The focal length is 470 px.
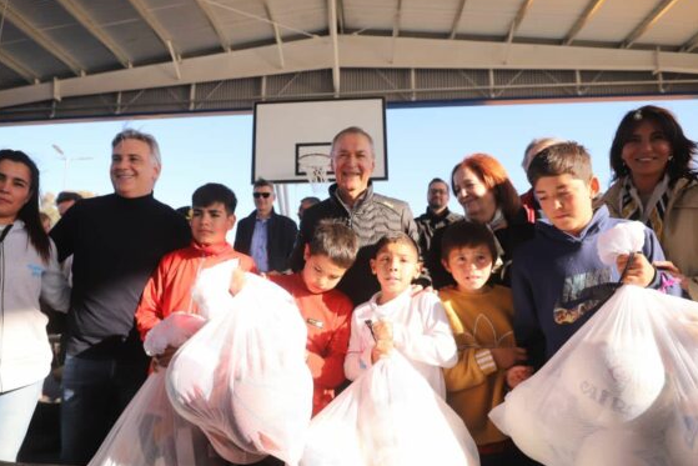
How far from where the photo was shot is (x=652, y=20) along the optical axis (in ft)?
21.8

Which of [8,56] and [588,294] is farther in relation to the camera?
[8,56]

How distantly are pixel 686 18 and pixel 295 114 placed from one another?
547 centimetres

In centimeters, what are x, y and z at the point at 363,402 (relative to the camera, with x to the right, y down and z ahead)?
(3, 42, 116)

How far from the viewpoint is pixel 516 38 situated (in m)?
7.32

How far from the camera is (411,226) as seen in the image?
1.84 m

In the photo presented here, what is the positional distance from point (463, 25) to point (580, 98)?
2.14 m

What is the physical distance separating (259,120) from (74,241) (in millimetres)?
4482

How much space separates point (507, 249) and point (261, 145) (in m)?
4.57

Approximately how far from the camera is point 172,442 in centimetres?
119

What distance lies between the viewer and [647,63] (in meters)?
7.28

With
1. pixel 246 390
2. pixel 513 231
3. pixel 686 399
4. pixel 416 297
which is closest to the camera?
pixel 686 399

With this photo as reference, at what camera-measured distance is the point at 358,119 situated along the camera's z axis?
577cm

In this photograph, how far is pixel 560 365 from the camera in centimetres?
101

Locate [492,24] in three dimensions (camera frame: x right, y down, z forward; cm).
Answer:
(207, -303, 698)

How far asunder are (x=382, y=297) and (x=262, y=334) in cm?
50

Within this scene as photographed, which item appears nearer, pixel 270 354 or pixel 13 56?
pixel 270 354

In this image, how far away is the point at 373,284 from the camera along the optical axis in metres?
1.67

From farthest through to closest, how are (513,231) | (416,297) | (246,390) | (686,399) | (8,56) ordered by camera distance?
1. (8,56)
2. (513,231)
3. (416,297)
4. (246,390)
5. (686,399)

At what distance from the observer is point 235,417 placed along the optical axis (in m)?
1.01

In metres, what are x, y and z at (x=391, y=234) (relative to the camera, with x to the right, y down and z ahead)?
(0.15, 0.01, 1.75)

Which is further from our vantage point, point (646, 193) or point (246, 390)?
point (646, 193)

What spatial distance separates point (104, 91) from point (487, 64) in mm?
6200
